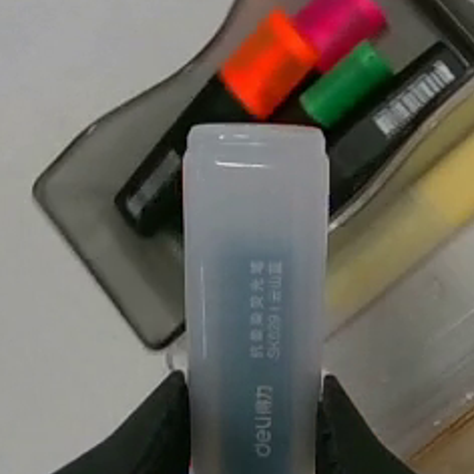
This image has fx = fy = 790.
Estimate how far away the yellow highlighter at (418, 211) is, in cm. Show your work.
True span ≈ 2.6 cm
Opposite edges: (402, 191), (445, 244)
Span in pixels = √((445 − 402)² + (244 − 191)²) = 68 px
Depth = focal length × true span ÷ span in pixels = 790 × 2.6 ÷ 68 = 30.2 cm
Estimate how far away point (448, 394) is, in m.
0.315
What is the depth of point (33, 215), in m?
0.370
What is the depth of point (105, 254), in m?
0.301
